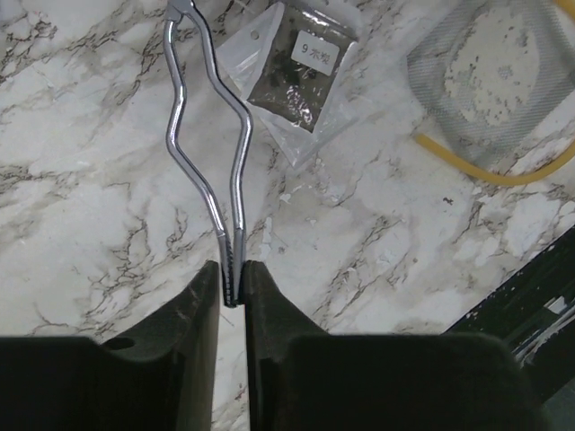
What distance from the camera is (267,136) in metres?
0.271

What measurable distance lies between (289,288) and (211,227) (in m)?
0.075

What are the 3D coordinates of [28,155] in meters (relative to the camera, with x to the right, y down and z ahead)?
(-0.164, -0.038, 0.232)

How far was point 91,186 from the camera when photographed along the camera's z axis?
24.5cm

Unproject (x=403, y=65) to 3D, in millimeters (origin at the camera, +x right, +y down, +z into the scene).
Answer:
(83, -108, 289)

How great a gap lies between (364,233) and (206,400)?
0.220 m

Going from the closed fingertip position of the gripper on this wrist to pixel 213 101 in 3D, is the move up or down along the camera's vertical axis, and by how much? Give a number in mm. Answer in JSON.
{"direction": "up", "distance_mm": 96}

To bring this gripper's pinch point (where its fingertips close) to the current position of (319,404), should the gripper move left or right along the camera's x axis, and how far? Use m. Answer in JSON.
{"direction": "right", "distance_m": 0.023}

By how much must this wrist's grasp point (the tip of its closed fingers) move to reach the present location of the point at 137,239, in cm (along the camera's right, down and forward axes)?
(-8.3, -0.4, 11.0)

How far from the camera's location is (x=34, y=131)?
0.757ft

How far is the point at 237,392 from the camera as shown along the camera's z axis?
0.967 ft

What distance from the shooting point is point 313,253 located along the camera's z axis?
0.293 meters

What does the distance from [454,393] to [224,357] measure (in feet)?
0.912

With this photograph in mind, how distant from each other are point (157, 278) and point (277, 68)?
0.538 ft

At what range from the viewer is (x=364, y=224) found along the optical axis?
0.300m

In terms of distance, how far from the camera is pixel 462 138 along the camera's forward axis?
311mm

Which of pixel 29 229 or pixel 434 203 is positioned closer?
pixel 29 229

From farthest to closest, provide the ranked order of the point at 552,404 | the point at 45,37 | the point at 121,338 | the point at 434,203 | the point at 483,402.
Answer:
the point at 552,404 > the point at 434,203 > the point at 45,37 > the point at 121,338 > the point at 483,402

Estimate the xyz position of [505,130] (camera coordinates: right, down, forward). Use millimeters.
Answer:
(170, -67, 320)

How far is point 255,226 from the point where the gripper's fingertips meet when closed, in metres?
0.131

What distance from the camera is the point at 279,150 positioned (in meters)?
0.275

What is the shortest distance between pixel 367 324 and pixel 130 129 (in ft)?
0.753

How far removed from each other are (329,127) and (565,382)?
1.069ft

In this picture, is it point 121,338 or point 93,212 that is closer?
point 121,338

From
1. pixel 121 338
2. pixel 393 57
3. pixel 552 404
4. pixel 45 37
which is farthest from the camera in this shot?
pixel 552 404

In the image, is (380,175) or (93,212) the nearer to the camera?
(93,212)

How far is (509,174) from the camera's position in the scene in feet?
1.075
